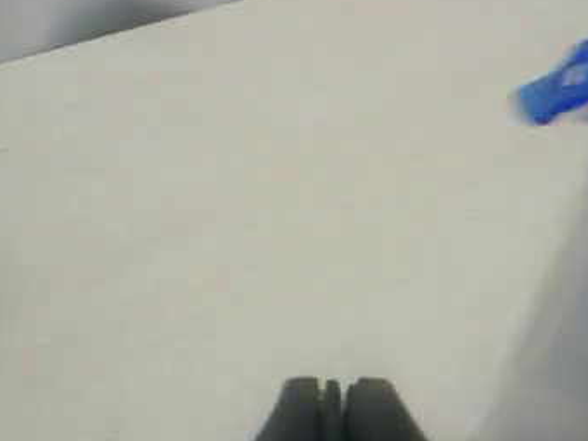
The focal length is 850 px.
What depth would a depth sensor at the camera report for the spot at pixel 303,156? (in metres) A rough figure will do. Return JSON. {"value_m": 0.44}
How far do you reckon the spot at pixel 85,308 is from the spot at pixel 294,242? (in metres) A rough figure will do. Return JSON. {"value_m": 0.10}
How far from the camera would you say the spot at pixel 115,49 is? (in metres) A rough figure will do. Return JSON. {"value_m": 0.48}
What distance separates the spot at pixel 402,317 from the camera? (in metres) A rough figure will do. Return JSON. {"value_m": 0.37}
The spot at pixel 63,30 is how far from the camera? (in metres) A rough figure will do. Return JSON. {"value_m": 0.48}
